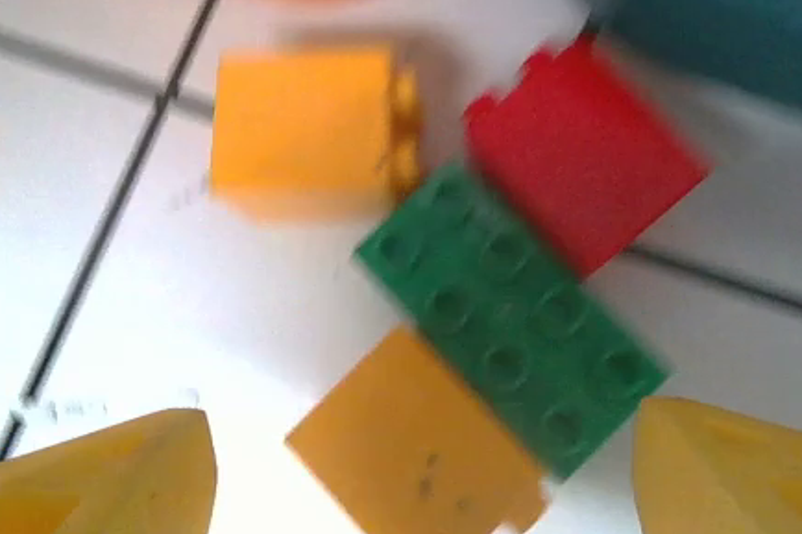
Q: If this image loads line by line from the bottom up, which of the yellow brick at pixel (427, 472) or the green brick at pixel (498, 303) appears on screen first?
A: The yellow brick
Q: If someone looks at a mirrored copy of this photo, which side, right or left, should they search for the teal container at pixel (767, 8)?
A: Left
